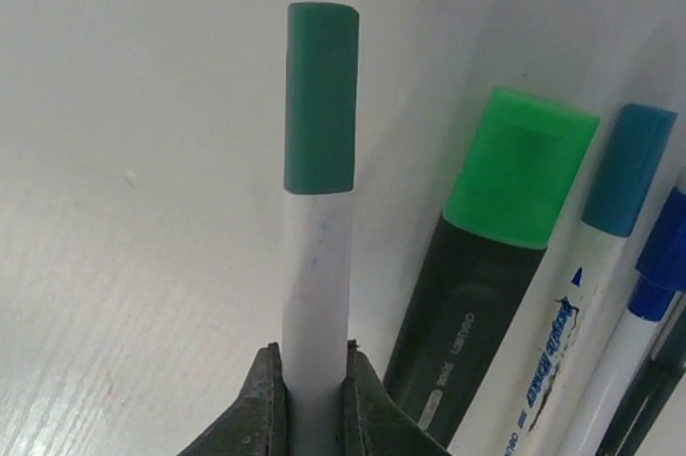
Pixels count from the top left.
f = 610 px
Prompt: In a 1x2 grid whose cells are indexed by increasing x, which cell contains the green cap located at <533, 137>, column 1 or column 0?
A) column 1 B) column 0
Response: A) column 1

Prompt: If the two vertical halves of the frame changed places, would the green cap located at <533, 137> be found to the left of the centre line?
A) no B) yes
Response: B) yes

